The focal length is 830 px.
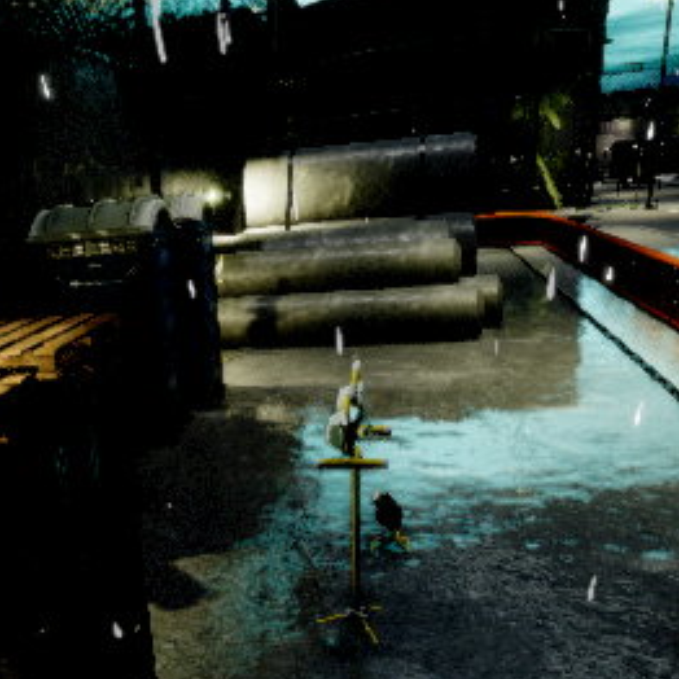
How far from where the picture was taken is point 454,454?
31.9ft

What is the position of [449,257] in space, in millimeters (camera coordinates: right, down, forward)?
(1870, -1325, 16657)

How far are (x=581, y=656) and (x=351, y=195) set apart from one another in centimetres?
1728

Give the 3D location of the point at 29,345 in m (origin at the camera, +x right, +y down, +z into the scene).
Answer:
(-2.60, 0.06, 6.71)

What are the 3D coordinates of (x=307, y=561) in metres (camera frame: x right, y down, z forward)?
(-0.29, 1.92, 6.96)

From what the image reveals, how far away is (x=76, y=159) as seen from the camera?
13.1 meters

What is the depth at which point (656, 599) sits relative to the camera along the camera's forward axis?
6.30 meters

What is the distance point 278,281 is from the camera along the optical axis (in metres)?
16.9

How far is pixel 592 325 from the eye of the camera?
17.2m

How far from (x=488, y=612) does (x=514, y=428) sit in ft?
15.6

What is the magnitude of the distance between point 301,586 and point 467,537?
5.59ft

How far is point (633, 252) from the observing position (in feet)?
60.3

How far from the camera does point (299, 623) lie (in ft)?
19.4

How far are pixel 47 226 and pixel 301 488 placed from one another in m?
4.47

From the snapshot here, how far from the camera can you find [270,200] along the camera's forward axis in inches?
866

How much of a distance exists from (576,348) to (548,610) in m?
9.51

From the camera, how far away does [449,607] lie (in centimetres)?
616

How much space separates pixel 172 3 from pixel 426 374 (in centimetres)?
1058
